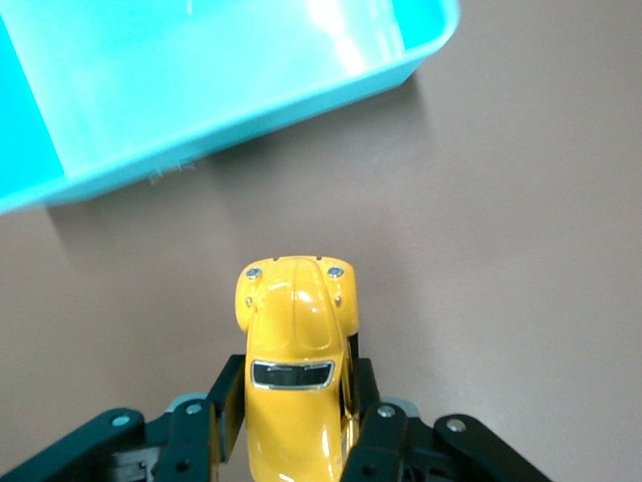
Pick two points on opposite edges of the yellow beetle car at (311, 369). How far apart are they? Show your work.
True size ~ 3.9 cm
Opposite edges: (245, 369), (351, 369)
Size in pixels = 351 - 245 = 106 px
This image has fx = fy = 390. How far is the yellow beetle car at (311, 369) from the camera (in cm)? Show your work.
Distance from the camera = focal length * true size / size in pixels = 390 * 3.9 / 106 = 14.3 cm
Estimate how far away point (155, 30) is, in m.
0.31
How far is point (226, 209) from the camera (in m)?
0.33
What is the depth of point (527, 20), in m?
0.29
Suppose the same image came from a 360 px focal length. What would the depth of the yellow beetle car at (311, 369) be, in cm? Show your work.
Distance from the camera = focal length * true size / size in pixels = 360 * 3.9 / 106 = 13.2 cm
